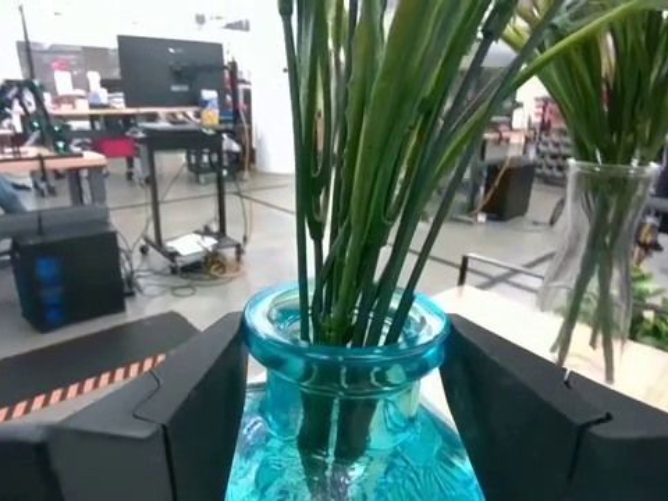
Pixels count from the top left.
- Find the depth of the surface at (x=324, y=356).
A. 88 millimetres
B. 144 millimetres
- A.
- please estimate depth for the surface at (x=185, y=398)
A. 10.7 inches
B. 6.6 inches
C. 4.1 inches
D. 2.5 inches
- D.
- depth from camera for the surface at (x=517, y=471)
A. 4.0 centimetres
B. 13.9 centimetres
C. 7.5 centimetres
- C.
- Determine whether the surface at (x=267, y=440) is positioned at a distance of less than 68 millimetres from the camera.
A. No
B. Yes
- A.
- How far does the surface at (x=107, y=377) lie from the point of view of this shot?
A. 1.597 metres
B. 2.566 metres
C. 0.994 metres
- A.
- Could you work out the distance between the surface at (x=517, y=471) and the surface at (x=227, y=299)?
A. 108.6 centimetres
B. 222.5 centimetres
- B.
